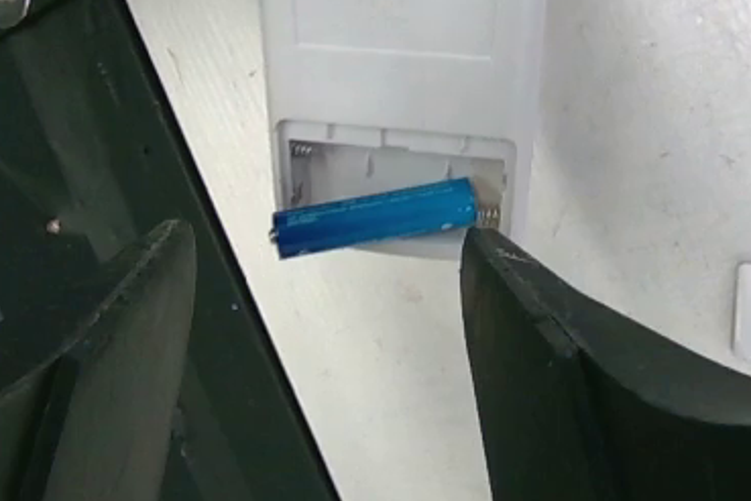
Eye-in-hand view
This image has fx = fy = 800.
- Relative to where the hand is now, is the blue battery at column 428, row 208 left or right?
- Right
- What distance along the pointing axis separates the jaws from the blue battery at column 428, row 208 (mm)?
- Approx. 15mm
